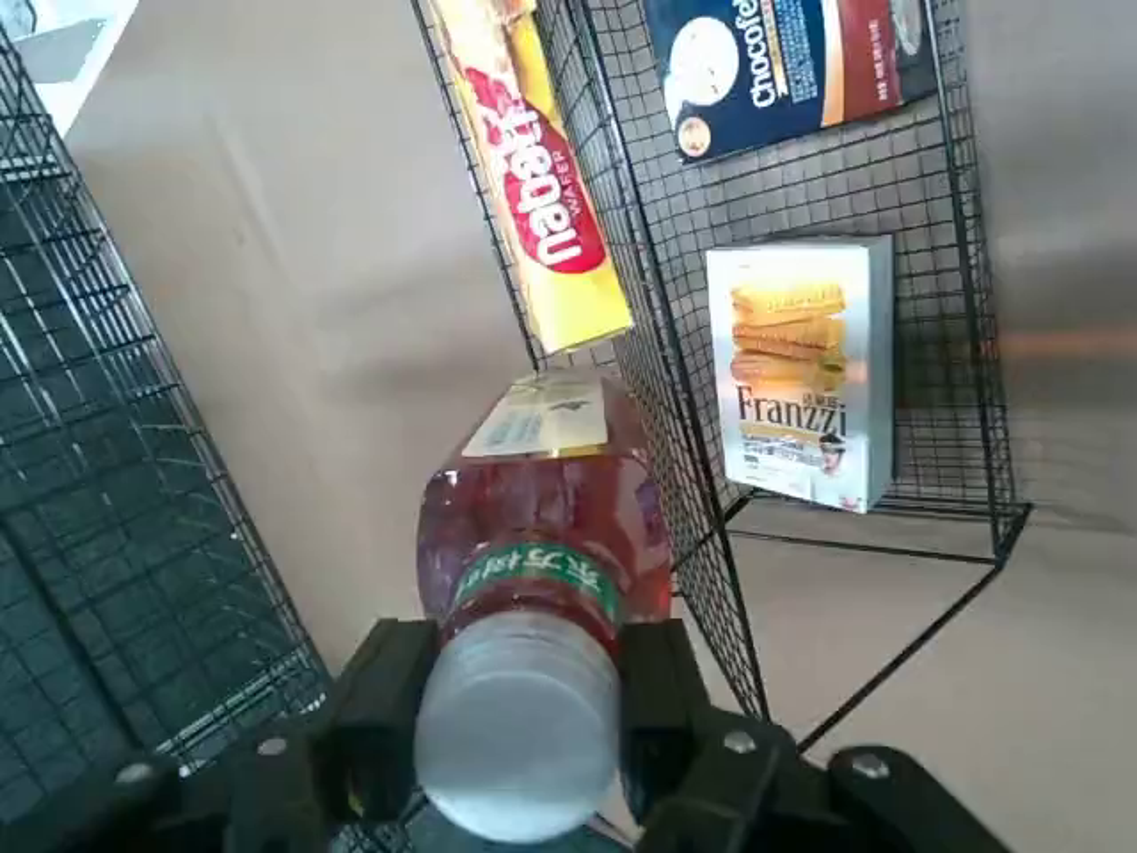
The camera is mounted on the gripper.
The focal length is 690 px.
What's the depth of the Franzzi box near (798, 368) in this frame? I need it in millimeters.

The Franzzi box near (798, 368) sits about 400 millimeters away.

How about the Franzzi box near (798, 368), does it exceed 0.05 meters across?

yep

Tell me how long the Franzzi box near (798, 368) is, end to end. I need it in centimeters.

16.0 centimeters.

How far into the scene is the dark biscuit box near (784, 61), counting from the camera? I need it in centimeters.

Roughly 32.4 centimeters.

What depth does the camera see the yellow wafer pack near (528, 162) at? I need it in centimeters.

About 24.7 centimeters.

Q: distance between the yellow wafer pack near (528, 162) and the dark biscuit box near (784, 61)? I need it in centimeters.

~16.1 centimeters

